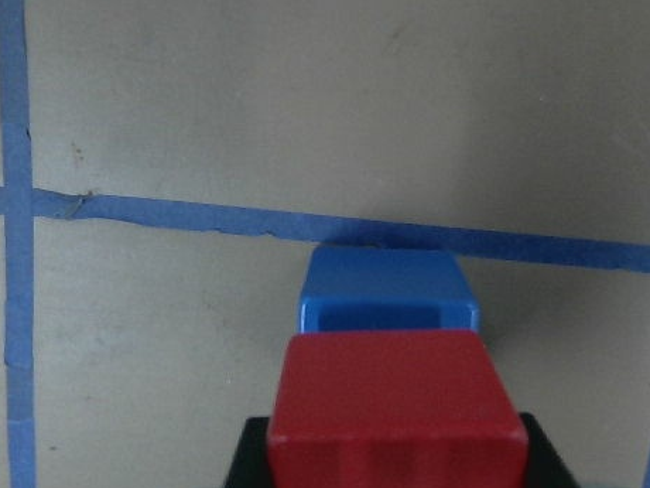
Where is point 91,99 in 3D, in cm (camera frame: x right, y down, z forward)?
(-7.7, -4.8, 21.6)

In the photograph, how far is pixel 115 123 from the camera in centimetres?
21.8

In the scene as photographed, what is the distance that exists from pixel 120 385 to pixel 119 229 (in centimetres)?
5.9

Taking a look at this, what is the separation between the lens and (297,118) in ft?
0.70

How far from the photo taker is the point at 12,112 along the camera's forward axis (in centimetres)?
21.9

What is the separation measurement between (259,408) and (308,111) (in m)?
0.11

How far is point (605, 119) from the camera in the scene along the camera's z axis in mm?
208

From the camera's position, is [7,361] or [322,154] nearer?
[322,154]

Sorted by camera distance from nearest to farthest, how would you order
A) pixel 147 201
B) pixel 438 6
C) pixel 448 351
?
pixel 448 351 → pixel 438 6 → pixel 147 201

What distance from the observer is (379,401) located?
13.5cm

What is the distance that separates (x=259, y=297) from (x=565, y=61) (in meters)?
0.13

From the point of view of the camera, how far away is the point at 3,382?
9.70 inches

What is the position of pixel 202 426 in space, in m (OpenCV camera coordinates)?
(-0.045, 0.067, 0.246)

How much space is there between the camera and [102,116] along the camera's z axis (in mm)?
217

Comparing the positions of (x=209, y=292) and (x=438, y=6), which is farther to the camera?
(x=209, y=292)

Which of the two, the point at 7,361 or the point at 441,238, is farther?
the point at 7,361

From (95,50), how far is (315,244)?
0.315 ft

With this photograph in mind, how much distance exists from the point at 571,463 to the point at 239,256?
0.14 meters

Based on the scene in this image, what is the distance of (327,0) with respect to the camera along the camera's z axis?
20.3 centimetres

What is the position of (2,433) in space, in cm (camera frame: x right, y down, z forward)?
(-12.1, 7.1, 25.2)

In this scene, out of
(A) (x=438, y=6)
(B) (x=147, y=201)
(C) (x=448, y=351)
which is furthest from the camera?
(B) (x=147, y=201)

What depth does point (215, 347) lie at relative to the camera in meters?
0.24

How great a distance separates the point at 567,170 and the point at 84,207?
0.16m
